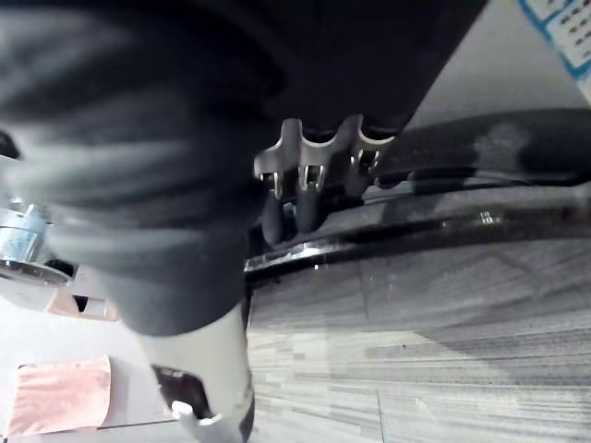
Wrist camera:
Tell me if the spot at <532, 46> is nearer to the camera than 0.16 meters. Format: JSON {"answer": true}
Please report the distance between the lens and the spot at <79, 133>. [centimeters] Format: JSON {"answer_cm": 4.1}
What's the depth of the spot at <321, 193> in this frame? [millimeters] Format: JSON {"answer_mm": 126}
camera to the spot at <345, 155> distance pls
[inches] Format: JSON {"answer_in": 4.3}
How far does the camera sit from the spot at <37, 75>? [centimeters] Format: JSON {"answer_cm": 3.3}
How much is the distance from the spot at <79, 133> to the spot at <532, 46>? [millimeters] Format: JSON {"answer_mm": 127}
